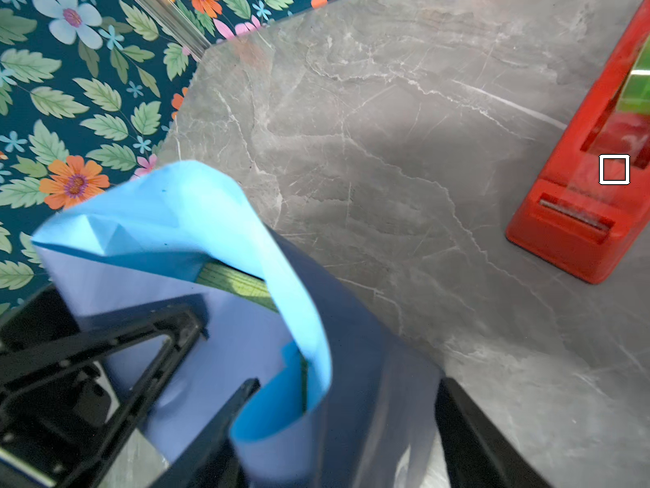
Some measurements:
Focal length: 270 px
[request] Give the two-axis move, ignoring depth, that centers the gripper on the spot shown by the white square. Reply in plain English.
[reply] Shift 0.145 metres to the right and 0.052 metres up.
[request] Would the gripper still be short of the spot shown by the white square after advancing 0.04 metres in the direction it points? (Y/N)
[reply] Y
